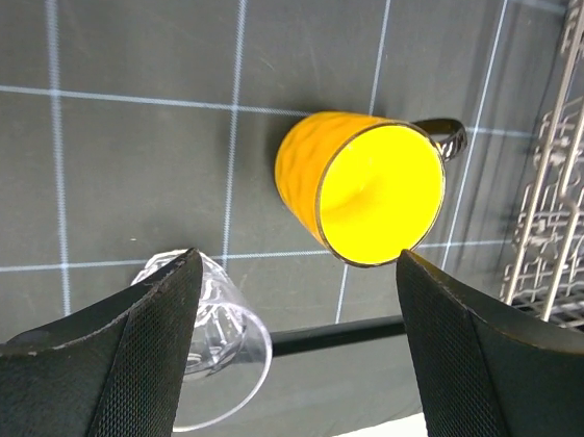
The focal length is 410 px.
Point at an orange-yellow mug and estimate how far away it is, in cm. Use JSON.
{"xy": [359, 176], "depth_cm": 31.5}
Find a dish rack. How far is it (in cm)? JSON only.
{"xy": [574, 274], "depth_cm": 46.3}
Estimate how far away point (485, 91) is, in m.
0.345
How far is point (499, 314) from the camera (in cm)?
8.6
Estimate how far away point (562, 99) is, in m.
0.347
